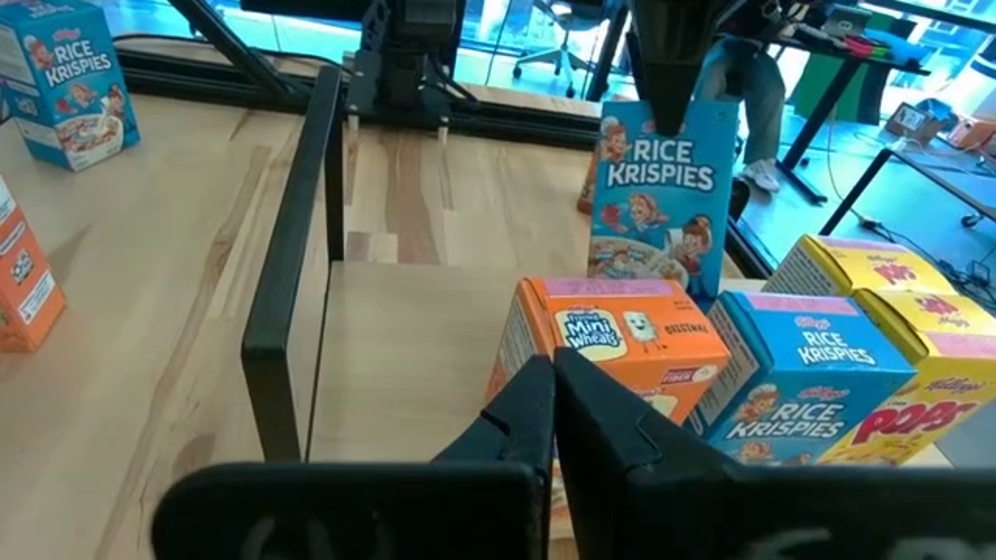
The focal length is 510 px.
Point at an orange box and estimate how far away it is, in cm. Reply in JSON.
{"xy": [623, 335], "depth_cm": 17.9}
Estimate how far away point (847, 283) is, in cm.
24.3
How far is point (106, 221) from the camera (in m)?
0.403
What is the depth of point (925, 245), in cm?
283.1
